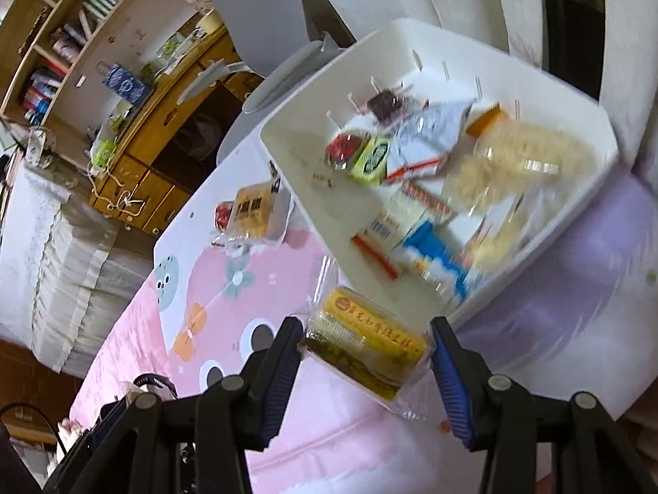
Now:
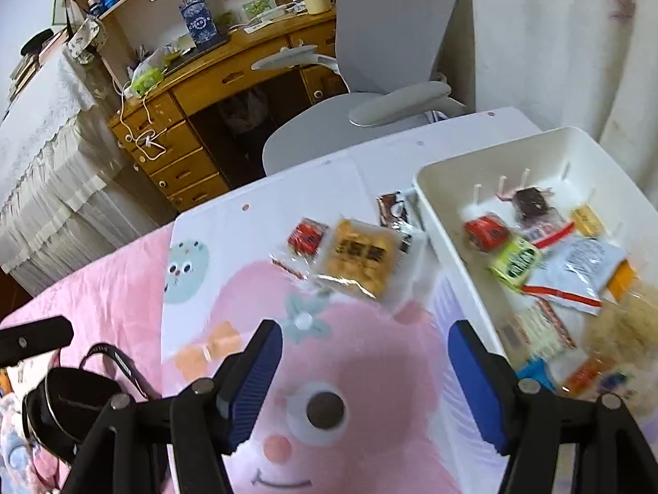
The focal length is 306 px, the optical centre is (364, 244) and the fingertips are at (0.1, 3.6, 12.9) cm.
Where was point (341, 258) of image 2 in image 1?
[239, 218]
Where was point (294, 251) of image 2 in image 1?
[218, 230]
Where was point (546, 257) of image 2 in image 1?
[392, 142]
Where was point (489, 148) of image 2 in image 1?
[317, 77]
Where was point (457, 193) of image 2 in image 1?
[318, 128]
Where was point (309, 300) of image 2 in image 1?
[238, 261]
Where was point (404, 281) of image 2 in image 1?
[285, 215]
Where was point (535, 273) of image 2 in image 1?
[388, 160]
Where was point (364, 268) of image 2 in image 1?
[255, 218]
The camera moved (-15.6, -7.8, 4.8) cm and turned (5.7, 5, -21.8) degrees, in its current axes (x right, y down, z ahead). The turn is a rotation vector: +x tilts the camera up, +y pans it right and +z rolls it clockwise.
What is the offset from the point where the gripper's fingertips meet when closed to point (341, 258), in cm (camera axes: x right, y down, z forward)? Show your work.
In image 1: (239, 218)
Lens distortion: too large to triangulate
Estimated depth: about 32.1 cm
Right of the camera = (x - centre x) * depth / focal length = (341 - 364) * 32.1 / 306 = -2.4 cm
Down from the camera = (y - centre y) * depth / focal length = (258 - 244) * 32.1 / 306 = 1.5 cm
From the fingertips = (right, down, depth) - fingertips = (-2.4, 1.5, 32.1) - (0.1, 3.6, 12.9) = (-2.5, -2.1, 19.2) cm
Between the fingers? no
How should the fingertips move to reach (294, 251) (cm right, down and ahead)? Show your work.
In image 1: (218, 230)
Lens distortion: too large to triangulate
Estimated depth: about 36.7 cm
Right of the camera: about -8.7 cm
Down from the camera: about 0.9 cm
From the fingertips = (right, down, depth) - fingertips = (-8.7, 0.9, 36.7) - (0.1, 3.6, 12.9) = (-8.8, -2.7, 23.8) cm
Between the fingers? no
